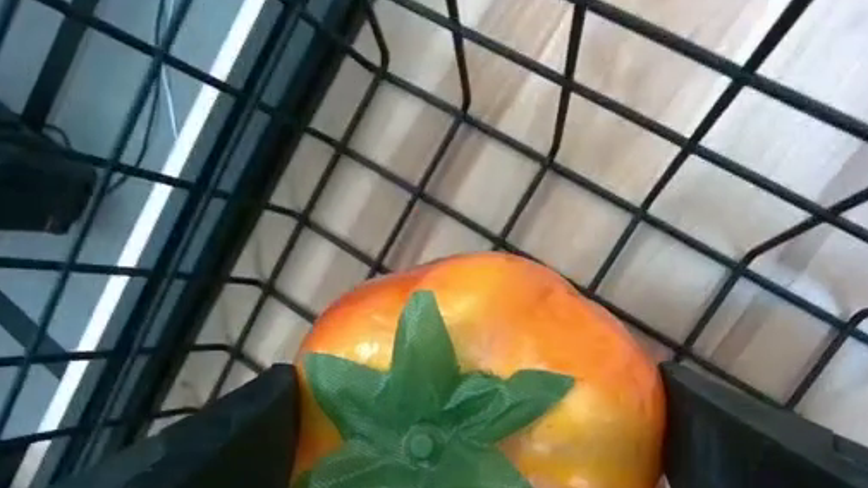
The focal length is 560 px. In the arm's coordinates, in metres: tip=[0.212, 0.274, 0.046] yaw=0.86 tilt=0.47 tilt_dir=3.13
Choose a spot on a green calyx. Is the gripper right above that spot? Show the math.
Green calyx: at (425, 414)
Spot straight below the gripper: (479, 387)
Error right in the image ≈ -0.004 m
Error up in the image ≈ 0.000 m
Image right, in the arm's axes = (cos(yaw), sin(yaw)) = (cos(0.86), sin(0.86)) = (0.652, 0.758)
Image up, in the arm's axes = (-sin(yaw), cos(yaw)) = (-0.758, 0.652)
Move = error right · image right + error up · image up = -0.004 · (0.652, 0.758) + 0.000 · (-0.758, 0.652) = (-0.003, -0.003) m
Goal = tip + move = (0.212, 0.274) + (-0.003, -0.003) = (0.209, 0.271) m
Length of the move = √((-0.003)² + (-0.003)²) = 0.004 m
Lined up (within 0.02 m)? 0.004 < 0.02, so yes
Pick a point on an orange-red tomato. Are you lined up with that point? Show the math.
Orange-red tomato: at (523, 322)
Spot straight below the gripper: (479, 387)
Error right in the image ≈ 0.011 m
Error up in the image ≈ 0.013 m
Image right, in the arm's axes = (cos(yaw), sin(yaw)) = (cos(0.86), sin(0.86)) = (0.652, 0.758)
Image up, in the arm's axes = (-sin(yaw), cos(yaw)) = (-0.758, 0.652)
Move = error right · image right + error up · image up = 0.011 · (0.652, 0.758) + 0.013 · (-0.758, 0.652) = (-0.003, 0.017) m
Goal = tip + move = (0.212, 0.274) + (-0.003, 0.017) = (0.209, 0.291) m
Length of the move = √((-0.003)² + 0.017²) = 0.017 m
Lined up (within 0.02 m)? 0.017 < 0.02, so yes
